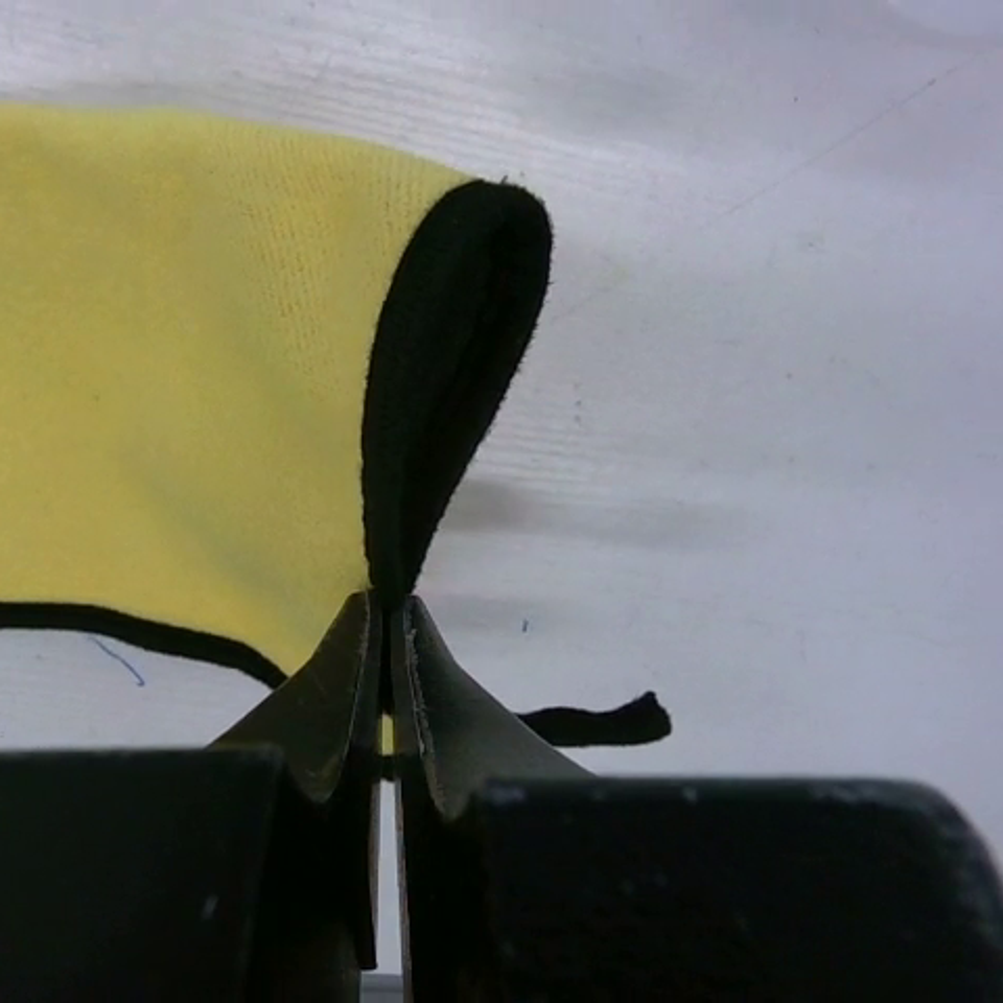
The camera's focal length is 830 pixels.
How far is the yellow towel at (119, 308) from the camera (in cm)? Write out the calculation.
Actual size ≈ 15.5 cm
Edges: (97, 630), (134, 111)
Size in pixels = √((134 - 97)² + (630 - 111)²) = 520 px
Distance = focal length × actual size / size in pixels = 830 × 15.5 / 520 = 24.7 cm
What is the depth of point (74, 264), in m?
0.225
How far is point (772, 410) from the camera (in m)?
0.258
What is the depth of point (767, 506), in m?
0.270
